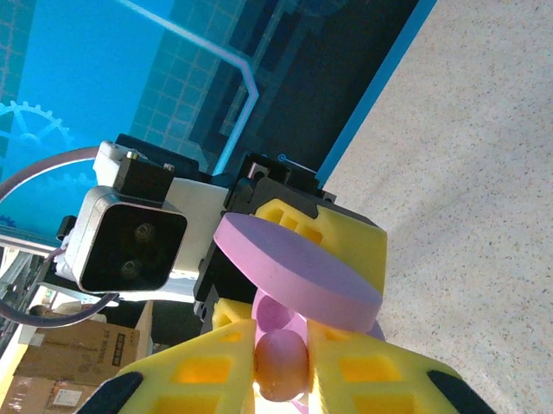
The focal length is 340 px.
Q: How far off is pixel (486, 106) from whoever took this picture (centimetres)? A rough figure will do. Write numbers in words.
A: Forty-four centimetres.
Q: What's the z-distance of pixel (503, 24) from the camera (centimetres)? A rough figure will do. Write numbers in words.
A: Forty-six centimetres.
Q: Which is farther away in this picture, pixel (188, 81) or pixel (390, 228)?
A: Pixel (188, 81).
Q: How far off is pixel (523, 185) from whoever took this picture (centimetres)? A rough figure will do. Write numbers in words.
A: Thirty-seven centimetres.
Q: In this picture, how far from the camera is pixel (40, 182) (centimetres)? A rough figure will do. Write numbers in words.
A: Sixty-nine centimetres.
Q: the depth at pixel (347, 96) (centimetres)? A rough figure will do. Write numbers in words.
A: Seventy-four centimetres.
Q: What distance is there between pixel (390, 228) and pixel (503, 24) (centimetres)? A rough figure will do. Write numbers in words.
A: Thirty-two centimetres.
